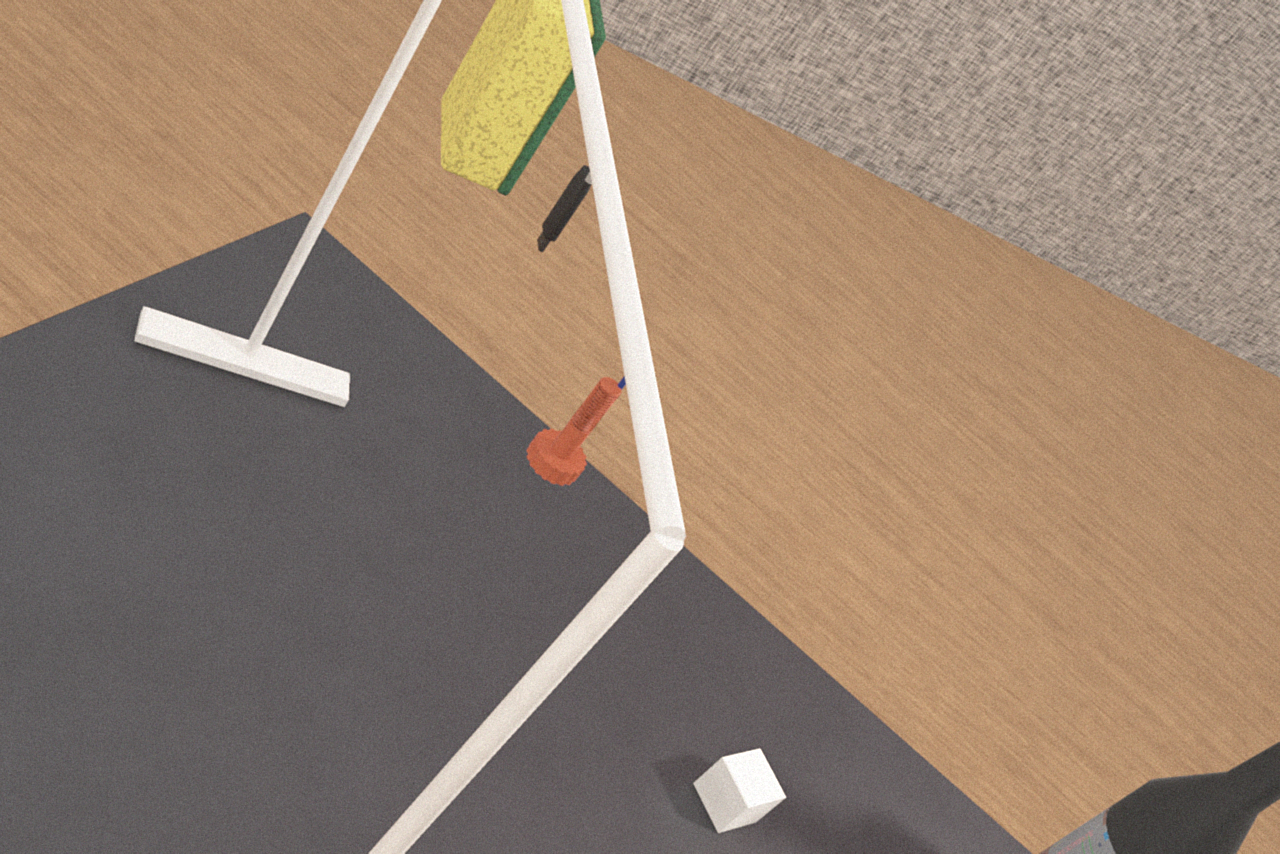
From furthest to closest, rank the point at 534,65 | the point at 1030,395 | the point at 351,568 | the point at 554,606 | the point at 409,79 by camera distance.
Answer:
1. the point at 1030,395
2. the point at 409,79
3. the point at 554,606
4. the point at 351,568
5. the point at 534,65

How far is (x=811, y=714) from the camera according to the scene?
1073 mm

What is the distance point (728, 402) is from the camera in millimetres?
2574

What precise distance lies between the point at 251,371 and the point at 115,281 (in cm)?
104.9

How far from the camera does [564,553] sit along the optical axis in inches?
41.02

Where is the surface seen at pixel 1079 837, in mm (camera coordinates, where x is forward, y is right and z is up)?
(947, 318, -297)

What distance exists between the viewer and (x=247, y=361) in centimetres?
97.7

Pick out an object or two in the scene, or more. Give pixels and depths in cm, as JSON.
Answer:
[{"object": "plug", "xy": [564, 208], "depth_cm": 49.5}, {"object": "bolt", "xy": [564, 446], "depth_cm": 42.2}]

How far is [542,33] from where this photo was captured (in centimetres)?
61.3

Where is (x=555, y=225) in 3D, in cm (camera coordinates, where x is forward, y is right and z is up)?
(49.9, -3.2, 7.7)

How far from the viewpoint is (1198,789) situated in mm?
889

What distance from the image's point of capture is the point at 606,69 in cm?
331.1

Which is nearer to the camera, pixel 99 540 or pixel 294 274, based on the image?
pixel 99 540

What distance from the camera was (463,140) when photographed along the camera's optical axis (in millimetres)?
650

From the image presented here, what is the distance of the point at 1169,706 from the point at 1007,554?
1.470 ft

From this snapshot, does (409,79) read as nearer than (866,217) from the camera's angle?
Yes

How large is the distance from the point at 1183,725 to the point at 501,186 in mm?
2453

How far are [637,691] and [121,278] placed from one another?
4.152 feet
